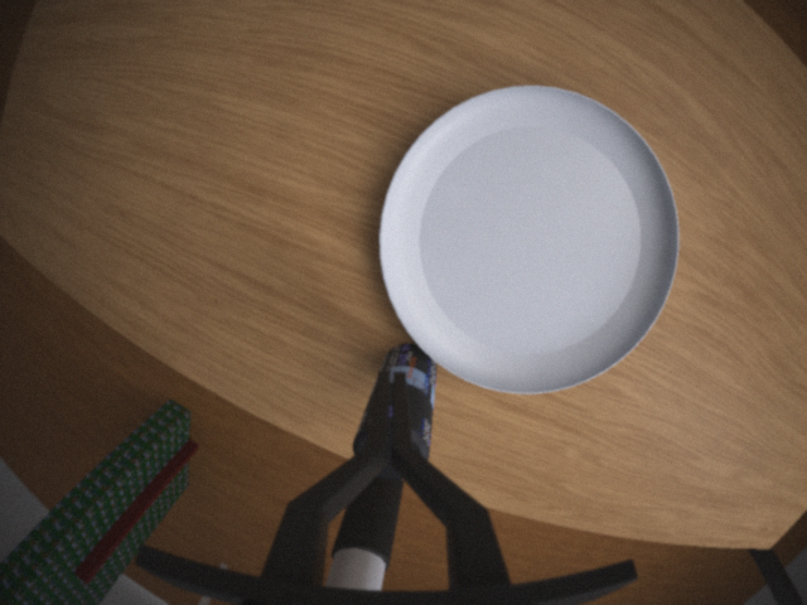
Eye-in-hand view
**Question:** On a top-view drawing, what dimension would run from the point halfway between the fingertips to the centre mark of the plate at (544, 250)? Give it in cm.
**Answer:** 9.9

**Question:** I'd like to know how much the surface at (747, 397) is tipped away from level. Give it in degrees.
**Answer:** 0

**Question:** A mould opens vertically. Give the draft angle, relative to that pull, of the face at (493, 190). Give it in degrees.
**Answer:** 90

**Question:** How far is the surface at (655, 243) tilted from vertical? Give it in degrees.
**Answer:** 68

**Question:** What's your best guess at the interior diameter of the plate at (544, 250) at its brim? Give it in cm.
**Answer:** 27.0

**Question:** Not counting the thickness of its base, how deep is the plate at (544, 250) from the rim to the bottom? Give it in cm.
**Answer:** 2.2

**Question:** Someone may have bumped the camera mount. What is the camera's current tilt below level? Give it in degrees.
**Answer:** 71

